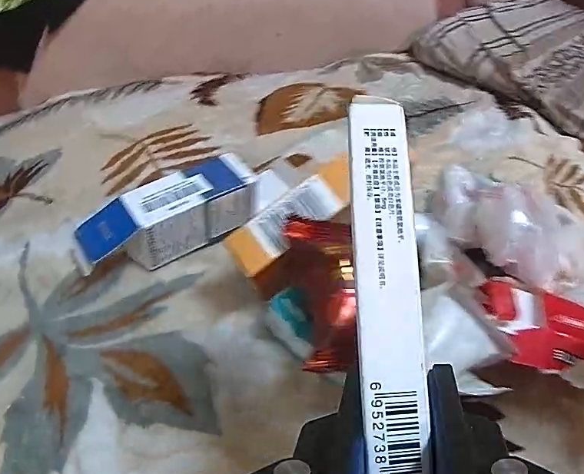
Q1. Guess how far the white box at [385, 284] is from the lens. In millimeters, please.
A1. About 100mm.

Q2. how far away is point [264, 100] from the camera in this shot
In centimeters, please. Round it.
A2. About 49cm.

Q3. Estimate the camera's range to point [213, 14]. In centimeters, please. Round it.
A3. About 55cm.

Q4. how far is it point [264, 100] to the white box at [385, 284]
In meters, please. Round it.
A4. About 0.42m.

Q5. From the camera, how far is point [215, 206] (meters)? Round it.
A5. About 0.27m.

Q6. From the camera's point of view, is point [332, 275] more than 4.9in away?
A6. Yes.

